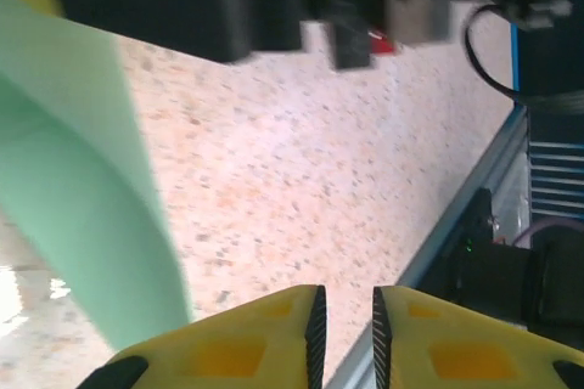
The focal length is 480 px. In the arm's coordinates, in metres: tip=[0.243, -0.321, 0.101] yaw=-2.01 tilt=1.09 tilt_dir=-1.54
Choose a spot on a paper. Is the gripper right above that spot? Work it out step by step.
Paper: at (65, 196)
Going straight down, the gripper lands at: (86, 238)
Offset right in the image: about -0.006 m
Offset up in the image: about 0.015 m
Image right, in the arm's axes = (cos(yaw), sin(yaw)) = (cos(-2.01), sin(-2.01)) = (-0.425, -0.905)
Image up, in the arm's axes = (-sin(yaw), cos(yaw)) = (0.905, -0.425)
Move = offset right * image right + offset up * image up = -0.006 * (-0.425, -0.905) + 0.015 * (0.905, -0.425) = (0.016, -0.001) m
Target = tip + move = (0.243, -0.321) + (0.016, -0.001) = (0.259, -0.322) m
Distance to move = sqrt(0.016^2 + (-0.001)^2) = 0.016 m
Lined up (within 0.02 m)? 0.016 < 0.02, so yes
